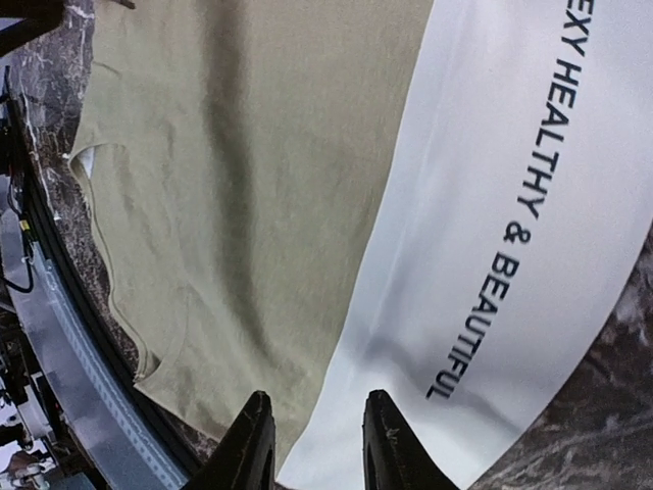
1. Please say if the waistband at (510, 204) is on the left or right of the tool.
The answer is right.
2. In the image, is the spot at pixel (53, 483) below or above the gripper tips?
In the image, the spot at pixel (53, 483) is below the gripper tips.
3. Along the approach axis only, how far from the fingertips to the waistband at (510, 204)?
0.015 m from the fingertips.
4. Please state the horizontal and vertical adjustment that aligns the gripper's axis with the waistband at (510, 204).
You'd move 0.049 m right and 0.062 m up.
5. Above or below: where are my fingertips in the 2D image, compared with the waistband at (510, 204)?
The fingertips appear below the waistband at (510, 204) in the 2D image.
